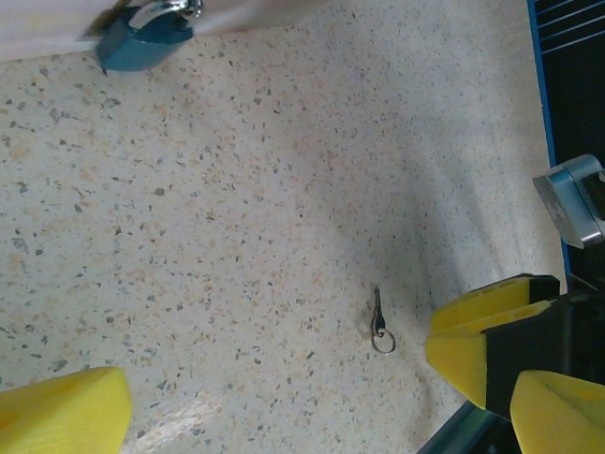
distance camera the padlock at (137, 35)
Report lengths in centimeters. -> 12.5
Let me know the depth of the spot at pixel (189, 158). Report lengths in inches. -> 7.0
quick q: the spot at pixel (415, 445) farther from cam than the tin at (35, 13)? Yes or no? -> Yes.
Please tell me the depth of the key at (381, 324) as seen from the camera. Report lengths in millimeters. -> 257
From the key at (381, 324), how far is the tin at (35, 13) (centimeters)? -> 22.1
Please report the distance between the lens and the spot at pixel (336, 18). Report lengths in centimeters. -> 25.6
